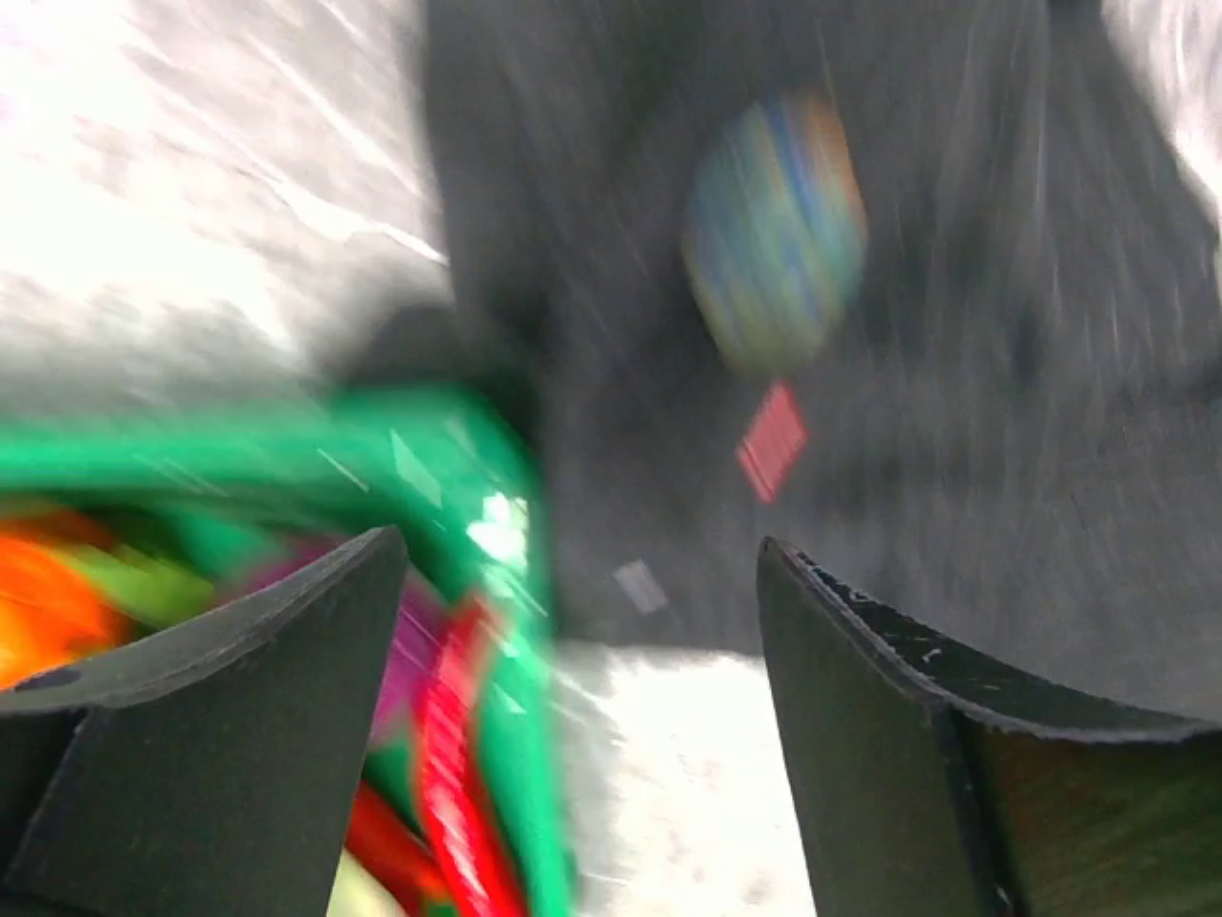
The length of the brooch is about 0.03 m.
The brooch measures 0.02 m across.
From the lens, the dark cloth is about 0.26 m away.
